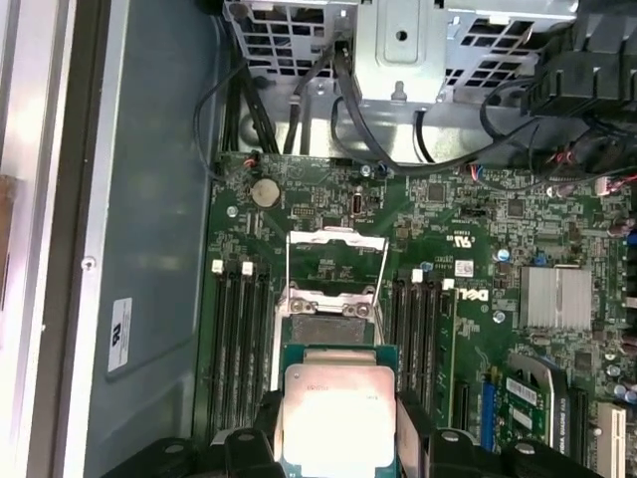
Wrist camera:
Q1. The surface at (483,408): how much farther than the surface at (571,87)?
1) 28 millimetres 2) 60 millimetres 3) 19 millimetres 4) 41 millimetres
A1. 2)

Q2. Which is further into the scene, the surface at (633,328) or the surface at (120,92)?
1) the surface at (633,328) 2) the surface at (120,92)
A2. 1)

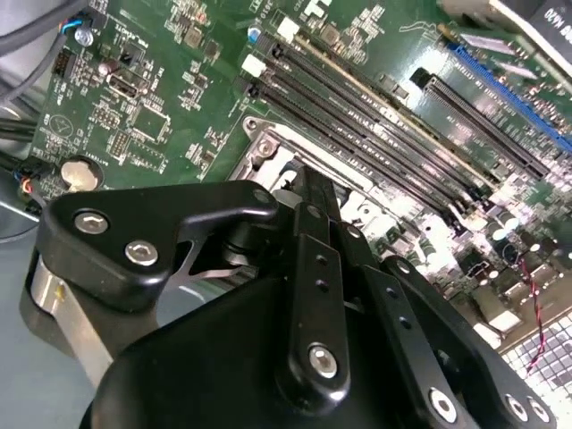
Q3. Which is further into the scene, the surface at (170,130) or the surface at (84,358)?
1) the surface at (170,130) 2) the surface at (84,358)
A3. 1)

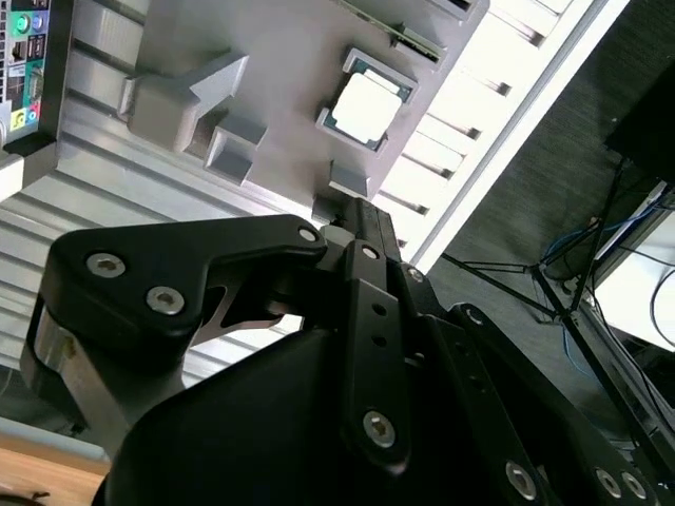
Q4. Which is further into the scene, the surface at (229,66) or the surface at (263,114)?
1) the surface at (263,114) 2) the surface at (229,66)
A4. 1)

